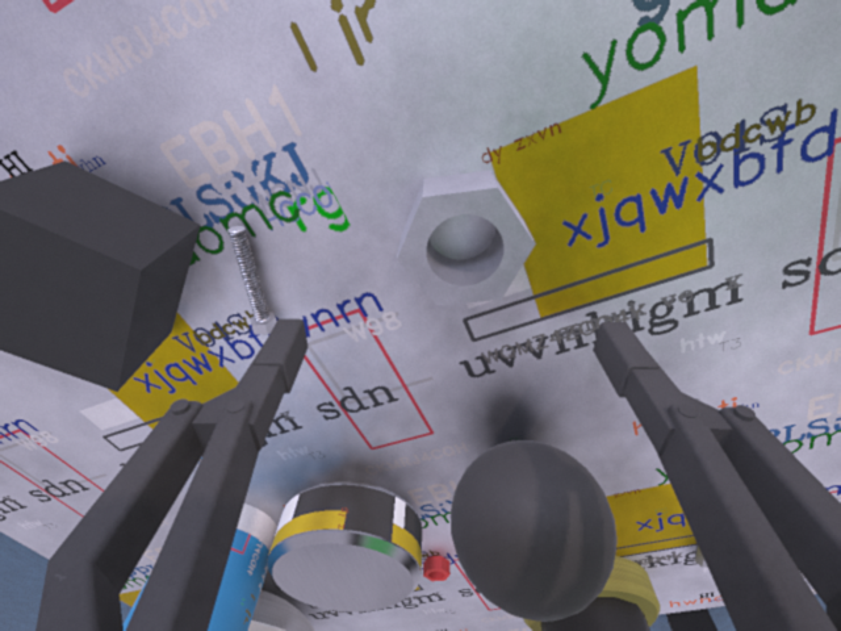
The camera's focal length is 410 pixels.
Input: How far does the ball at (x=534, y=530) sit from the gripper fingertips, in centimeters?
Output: 8.0 centimeters.
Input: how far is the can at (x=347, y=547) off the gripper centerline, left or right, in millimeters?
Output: Left by 48 millimeters.
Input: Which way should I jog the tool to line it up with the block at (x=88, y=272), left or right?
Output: Left.
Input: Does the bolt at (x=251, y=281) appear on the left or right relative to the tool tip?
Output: Left.
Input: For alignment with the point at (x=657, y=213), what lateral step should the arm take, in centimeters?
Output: Right by 7.1 centimeters.
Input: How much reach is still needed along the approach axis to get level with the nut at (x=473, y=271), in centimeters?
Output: 0.7 centimeters.
